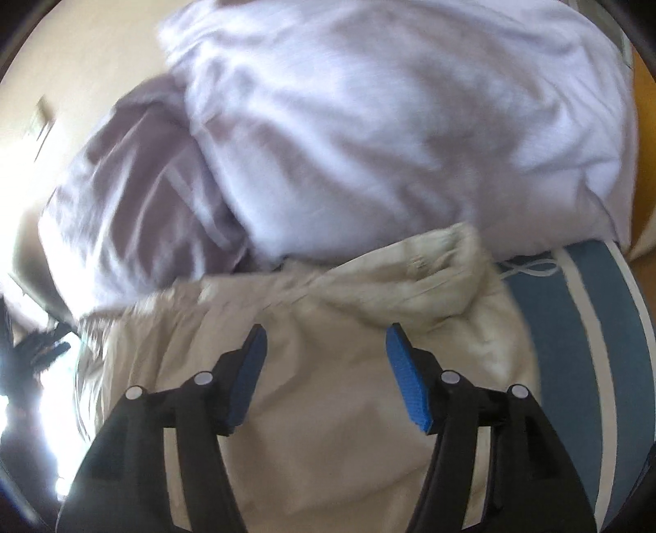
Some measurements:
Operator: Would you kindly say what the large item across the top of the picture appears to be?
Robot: A pale lavender piece of fabric
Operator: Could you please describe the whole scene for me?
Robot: A wide-angle view looks past two black gripper fingers with blue inner pads toward a heap of cloth items. A beige garment lies in front of crumpled pale lavender fabric, with blue and white striped fabric to the right. Bright light comes in from the left, beside a pale wall.
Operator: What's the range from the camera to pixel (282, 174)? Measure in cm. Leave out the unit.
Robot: 23
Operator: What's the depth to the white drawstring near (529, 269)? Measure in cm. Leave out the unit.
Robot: 25
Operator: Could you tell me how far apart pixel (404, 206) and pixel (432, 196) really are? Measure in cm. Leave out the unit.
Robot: 3
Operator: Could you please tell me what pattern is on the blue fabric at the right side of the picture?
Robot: White stripes
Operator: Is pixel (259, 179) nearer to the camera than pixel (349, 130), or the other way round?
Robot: pixel (349, 130)
